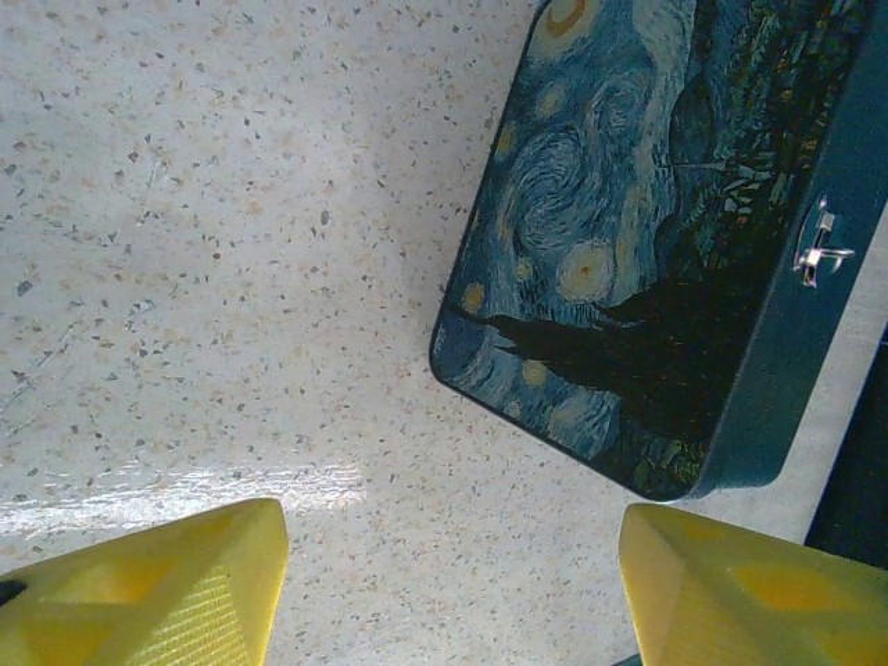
how far forward along the approach axis is the dark swirl-painted box near [663, 128] relative to the finger tips
Use cm. Roughly is fine. Estimated 12cm.
To grab the dark swirl-painted box near [663, 128], do I steer left or right? Easy: right.
